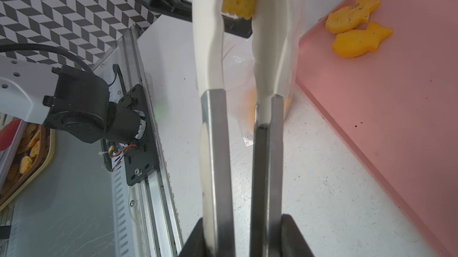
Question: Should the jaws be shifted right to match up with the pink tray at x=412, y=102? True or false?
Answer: true

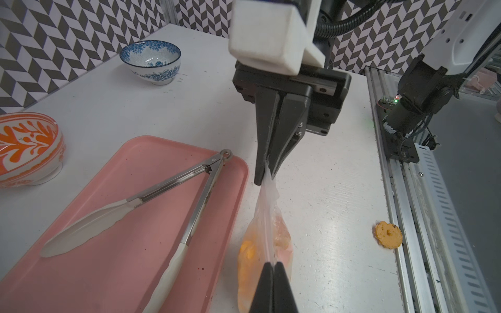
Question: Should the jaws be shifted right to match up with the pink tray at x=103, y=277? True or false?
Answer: false

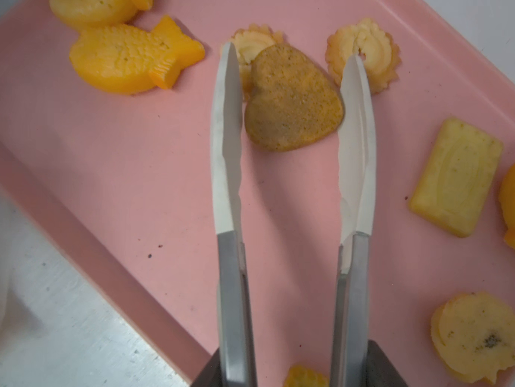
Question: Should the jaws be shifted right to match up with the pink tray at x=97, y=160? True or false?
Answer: false

